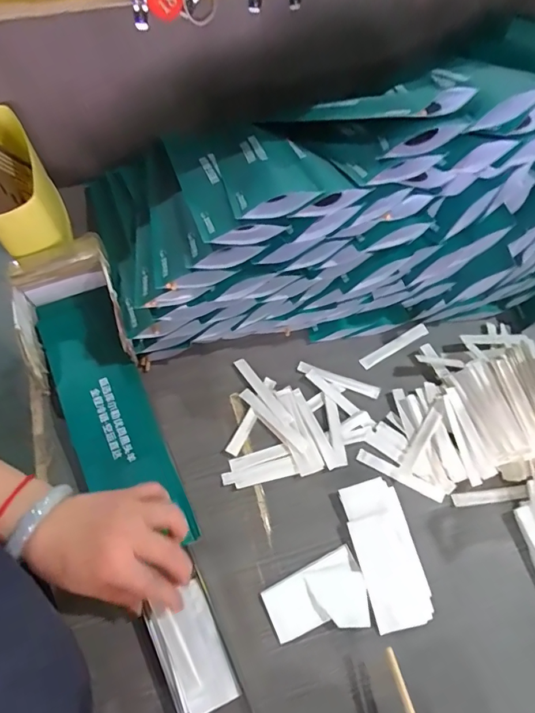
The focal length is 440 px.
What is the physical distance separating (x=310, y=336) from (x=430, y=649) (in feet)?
1.034

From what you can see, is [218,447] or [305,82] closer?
[218,447]

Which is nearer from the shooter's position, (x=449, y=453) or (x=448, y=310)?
(x=449, y=453)

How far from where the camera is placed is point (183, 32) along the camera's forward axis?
17.64 inches

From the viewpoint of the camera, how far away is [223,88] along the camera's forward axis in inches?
20.73

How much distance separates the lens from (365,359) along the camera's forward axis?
0.495 meters

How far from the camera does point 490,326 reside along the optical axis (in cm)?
50.9

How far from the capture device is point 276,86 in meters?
0.533

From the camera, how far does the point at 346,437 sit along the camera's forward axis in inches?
17.94

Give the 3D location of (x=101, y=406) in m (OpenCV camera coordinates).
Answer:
(-0.170, 0.051, 0.448)

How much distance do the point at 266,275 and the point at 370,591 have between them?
0.302m

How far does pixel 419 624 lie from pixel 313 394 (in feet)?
0.753

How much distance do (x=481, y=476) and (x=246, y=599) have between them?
9.99 inches

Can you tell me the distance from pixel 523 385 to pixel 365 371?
155 mm

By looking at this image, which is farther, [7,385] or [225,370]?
[7,385]

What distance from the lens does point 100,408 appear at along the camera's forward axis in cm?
44.7

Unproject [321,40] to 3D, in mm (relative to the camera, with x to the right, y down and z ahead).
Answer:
(62, -360, 499)

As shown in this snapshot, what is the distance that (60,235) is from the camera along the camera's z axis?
467mm

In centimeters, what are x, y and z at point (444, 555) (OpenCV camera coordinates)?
(16.8, 19.0, 41.9)

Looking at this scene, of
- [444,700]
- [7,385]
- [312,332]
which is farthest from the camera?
[7,385]

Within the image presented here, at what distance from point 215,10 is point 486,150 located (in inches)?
11.82

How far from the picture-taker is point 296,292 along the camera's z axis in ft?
1.419

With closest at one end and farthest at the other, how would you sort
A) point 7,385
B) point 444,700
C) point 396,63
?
point 444,700
point 396,63
point 7,385
